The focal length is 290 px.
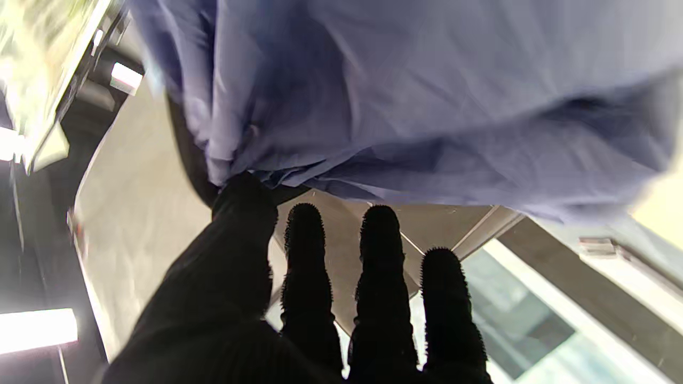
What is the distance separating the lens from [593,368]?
0.389m

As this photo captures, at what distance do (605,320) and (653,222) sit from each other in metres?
0.145

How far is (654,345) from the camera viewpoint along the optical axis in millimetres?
369

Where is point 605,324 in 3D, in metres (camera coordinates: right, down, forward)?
(0.377, 0.172, 0.392)

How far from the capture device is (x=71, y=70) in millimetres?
1033

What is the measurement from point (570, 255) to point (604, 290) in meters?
0.059

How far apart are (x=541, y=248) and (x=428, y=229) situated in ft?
0.539

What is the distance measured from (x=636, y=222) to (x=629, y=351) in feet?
0.562

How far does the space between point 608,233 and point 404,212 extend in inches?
11.28

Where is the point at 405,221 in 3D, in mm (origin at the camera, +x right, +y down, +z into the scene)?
(136, 40, 525)

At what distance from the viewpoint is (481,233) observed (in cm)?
47.1

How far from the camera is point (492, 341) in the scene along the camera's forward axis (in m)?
0.437

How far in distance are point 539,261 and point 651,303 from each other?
134 mm

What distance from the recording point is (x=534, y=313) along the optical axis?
42.3 centimetres

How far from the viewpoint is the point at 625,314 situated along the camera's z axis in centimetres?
38.6

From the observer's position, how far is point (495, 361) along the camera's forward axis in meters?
0.430

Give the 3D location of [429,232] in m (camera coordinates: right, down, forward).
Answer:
(0.173, 0.059, 0.503)

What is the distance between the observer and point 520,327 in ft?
1.399
